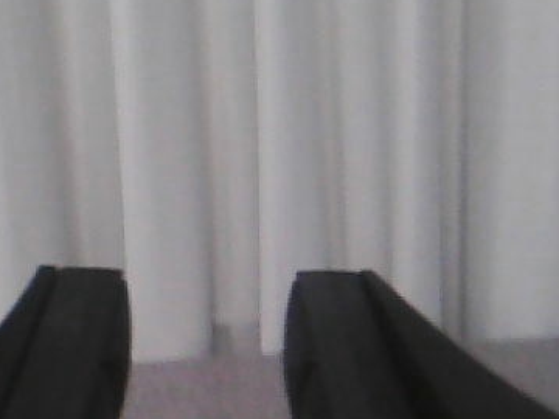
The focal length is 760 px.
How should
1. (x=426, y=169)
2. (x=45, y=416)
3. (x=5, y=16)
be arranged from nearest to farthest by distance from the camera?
(x=45, y=416) < (x=5, y=16) < (x=426, y=169)

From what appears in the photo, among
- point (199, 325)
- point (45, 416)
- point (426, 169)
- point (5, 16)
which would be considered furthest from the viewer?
point (199, 325)

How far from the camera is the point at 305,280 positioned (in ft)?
0.374

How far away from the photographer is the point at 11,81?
0.691m

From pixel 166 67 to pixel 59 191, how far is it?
16.8 centimetres

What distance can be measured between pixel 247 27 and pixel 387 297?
0.628 m

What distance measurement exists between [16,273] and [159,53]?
26.2cm

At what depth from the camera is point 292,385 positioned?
0.362 feet

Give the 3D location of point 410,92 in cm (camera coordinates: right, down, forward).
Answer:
(12.1, -10.9, 71.3)

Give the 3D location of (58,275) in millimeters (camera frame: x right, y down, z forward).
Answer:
(-31, 9, 106)

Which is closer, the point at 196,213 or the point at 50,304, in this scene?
the point at 50,304

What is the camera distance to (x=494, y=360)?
75.3 cm

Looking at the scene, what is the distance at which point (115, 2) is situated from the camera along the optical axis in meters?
0.678

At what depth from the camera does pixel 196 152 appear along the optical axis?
2.416 feet

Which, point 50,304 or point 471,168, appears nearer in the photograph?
point 50,304

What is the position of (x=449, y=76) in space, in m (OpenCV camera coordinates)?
(0.163, -0.128, 0.741)

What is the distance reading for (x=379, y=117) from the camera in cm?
73.5

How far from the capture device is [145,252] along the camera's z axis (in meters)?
0.743

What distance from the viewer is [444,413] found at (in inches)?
3.24

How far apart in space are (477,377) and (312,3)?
65.5 cm

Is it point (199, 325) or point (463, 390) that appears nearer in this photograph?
point (463, 390)

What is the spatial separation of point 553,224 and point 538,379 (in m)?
0.147

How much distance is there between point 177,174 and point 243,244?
10.8cm
